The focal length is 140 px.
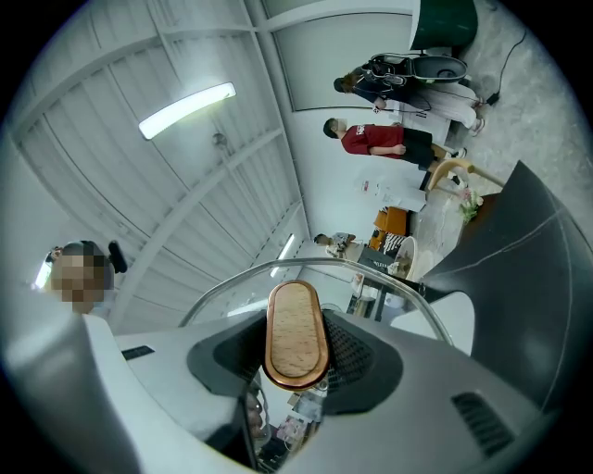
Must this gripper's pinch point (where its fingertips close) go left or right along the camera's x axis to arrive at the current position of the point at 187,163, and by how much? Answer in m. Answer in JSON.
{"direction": "left", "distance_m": 1.313}

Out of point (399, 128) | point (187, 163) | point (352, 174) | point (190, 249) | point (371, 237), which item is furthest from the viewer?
point (371, 237)

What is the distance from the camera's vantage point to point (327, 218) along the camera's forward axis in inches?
154.80

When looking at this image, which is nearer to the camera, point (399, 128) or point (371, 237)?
point (399, 128)

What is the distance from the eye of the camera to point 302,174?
10.242ft

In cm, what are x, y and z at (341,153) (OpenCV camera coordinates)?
(82.2, -166.7, 230.3)

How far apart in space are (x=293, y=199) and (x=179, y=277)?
3.082m

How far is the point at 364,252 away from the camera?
2243 mm

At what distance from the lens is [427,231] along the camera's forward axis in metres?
1.582

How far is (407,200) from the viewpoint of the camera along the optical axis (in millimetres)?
1968

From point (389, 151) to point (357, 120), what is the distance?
120.6cm

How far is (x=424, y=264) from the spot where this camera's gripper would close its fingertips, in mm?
1478

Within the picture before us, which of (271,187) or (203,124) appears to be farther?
(271,187)

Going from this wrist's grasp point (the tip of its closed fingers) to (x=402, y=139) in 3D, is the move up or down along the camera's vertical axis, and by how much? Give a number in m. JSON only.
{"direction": "up", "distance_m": 1.085}

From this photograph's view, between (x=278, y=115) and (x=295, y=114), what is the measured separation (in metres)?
0.341

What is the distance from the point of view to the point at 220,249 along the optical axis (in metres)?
2.123

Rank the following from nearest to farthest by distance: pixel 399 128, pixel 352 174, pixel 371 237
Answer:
pixel 399 128 < pixel 352 174 < pixel 371 237

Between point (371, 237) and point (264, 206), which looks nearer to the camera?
point (264, 206)

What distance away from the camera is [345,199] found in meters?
3.122

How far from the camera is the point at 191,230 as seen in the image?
1.595m

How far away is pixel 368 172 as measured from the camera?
7.639 feet

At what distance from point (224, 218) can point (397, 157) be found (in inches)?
96.60

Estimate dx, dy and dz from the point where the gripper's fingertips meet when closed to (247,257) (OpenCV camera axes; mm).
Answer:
(-1016, 281, 2651)

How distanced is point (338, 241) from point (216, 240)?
2.040m

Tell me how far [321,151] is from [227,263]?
2.779 meters

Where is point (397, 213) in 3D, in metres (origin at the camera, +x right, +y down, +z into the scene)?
(2.059, -0.587, 2.508)

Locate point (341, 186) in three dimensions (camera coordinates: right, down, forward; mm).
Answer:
(967, -1221, 2890)
